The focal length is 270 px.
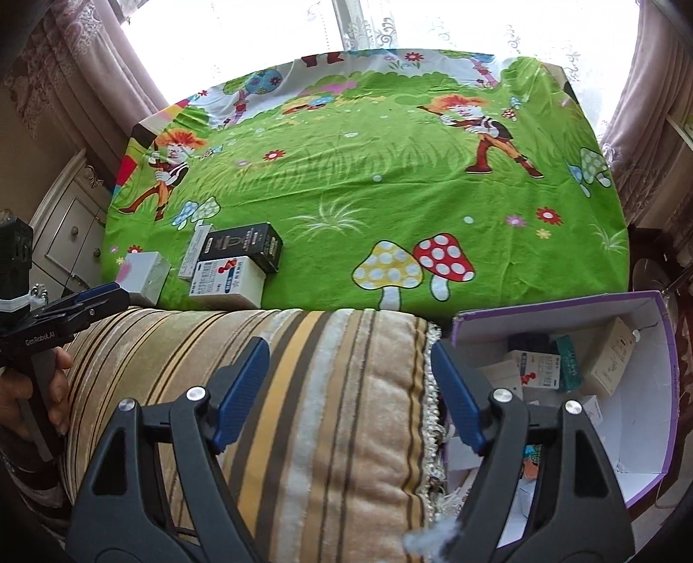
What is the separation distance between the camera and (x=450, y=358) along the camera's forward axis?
3.69 inches

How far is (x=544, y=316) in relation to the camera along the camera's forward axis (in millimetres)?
210

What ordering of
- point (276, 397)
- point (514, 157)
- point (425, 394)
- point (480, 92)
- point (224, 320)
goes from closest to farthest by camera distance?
point (276, 397), point (425, 394), point (224, 320), point (514, 157), point (480, 92)

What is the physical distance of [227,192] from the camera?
36.4cm

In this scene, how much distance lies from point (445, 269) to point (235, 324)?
0.619ft

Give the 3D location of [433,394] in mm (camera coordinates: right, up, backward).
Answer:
(57, -87, -164)

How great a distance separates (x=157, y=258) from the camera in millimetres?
283

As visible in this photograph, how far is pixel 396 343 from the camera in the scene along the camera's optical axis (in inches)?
6.99

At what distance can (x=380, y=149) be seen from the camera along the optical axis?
344 millimetres

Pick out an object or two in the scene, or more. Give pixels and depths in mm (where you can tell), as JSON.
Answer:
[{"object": "white cabinet", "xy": [65, 230]}, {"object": "cloth-covered table", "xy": [368, 173], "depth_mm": 320}, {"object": "striped cushion", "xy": [303, 390], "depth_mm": 136}, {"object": "black box", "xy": [245, 247], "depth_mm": 245}, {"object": "purple-edged cardboard box", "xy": [650, 390]}, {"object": "narrow white box", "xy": [193, 253], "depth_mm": 266}]

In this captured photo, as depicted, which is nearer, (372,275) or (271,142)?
(372,275)

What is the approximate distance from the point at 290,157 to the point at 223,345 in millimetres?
306

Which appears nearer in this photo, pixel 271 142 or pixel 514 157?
pixel 514 157

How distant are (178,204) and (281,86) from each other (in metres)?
0.401

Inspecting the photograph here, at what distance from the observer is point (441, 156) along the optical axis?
12.58 inches

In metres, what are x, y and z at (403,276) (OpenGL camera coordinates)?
(0.049, -0.007, -0.242)

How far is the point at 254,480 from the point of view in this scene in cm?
9.3

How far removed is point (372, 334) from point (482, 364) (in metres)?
0.183
